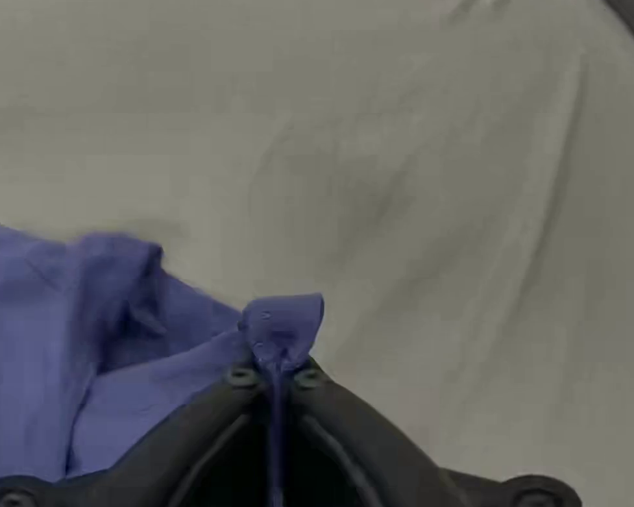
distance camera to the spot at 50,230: 202 mm
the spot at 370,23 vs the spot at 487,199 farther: the spot at 370,23
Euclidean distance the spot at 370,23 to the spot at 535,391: 362 mm
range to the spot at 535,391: 211 mm
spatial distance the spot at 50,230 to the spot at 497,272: 304 mm
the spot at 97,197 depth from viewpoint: 216 mm
